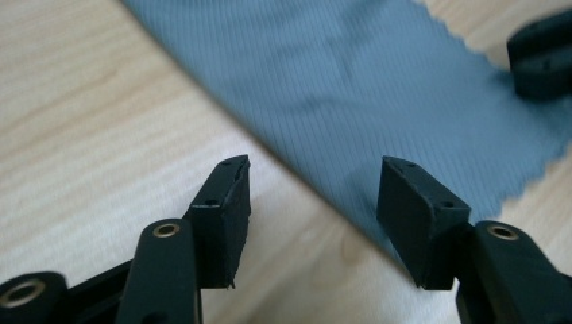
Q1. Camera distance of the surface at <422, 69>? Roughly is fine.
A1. About 150 millimeters

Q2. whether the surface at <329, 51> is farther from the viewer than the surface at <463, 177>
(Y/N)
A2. Y

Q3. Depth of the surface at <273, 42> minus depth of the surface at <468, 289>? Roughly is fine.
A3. About 89 millimeters

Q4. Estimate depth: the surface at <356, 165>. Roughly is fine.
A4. About 124 millimeters

